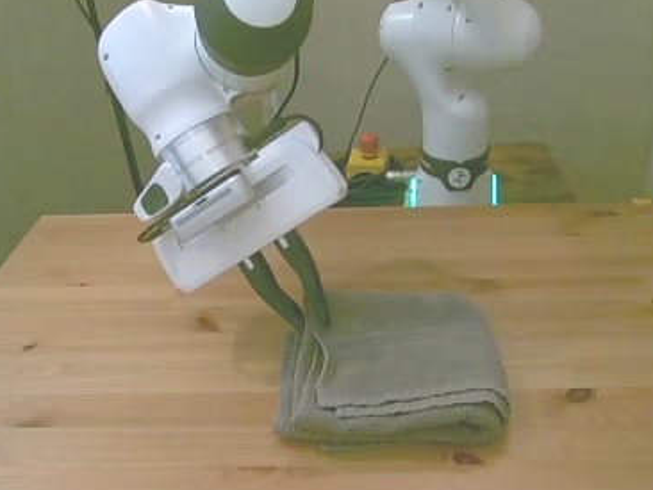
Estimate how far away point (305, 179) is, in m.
0.648
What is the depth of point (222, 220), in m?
0.675
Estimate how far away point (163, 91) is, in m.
0.632
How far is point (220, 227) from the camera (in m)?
0.677
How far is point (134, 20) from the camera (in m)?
0.632
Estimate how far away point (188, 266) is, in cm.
69.3
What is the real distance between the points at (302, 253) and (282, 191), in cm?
6.4
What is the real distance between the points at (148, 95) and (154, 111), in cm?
1.5
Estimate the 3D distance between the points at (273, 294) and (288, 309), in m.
0.020
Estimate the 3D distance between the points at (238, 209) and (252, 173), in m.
0.038
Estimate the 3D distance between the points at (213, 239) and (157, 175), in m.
0.079
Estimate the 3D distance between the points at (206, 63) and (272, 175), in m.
0.120
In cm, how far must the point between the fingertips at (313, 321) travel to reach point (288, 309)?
2.8
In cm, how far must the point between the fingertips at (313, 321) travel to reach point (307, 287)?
4.0
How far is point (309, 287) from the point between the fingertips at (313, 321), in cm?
4.0
